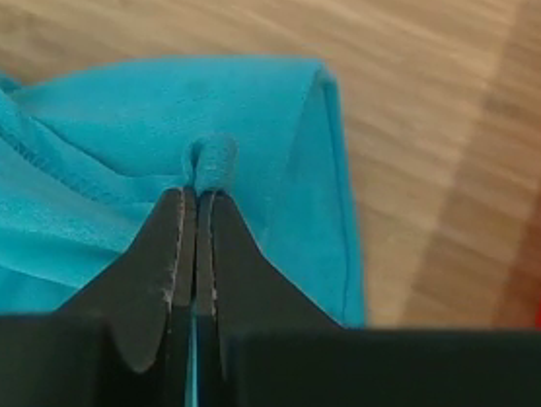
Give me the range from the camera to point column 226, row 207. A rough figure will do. 0.13 metres.
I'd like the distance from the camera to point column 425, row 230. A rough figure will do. 0.28 metres.
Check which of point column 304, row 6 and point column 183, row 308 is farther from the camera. Point column 304, row 6.
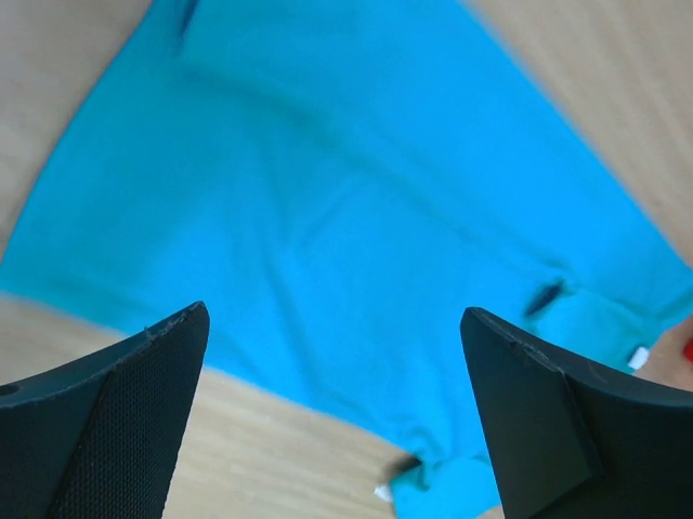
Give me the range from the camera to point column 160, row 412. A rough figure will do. 0.11 metres.
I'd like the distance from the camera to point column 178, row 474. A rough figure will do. 0.33 metres.
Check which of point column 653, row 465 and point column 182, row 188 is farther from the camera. Point column 182, row 188.
